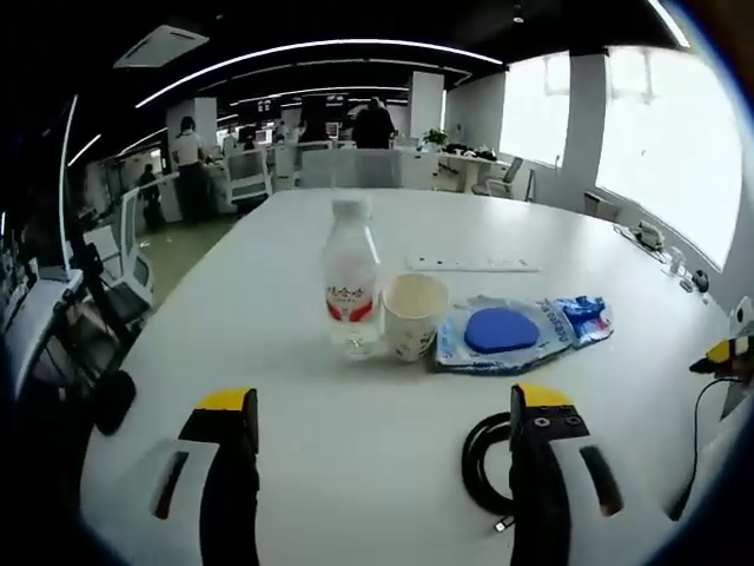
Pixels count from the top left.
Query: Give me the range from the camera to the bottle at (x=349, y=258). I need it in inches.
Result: 7.8 inches
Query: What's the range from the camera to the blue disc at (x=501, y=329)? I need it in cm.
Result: 29.3 centimetres
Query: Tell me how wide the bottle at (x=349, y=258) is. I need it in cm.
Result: 4.4 centimetres
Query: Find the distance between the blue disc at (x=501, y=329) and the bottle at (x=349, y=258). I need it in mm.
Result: 218 millimetres
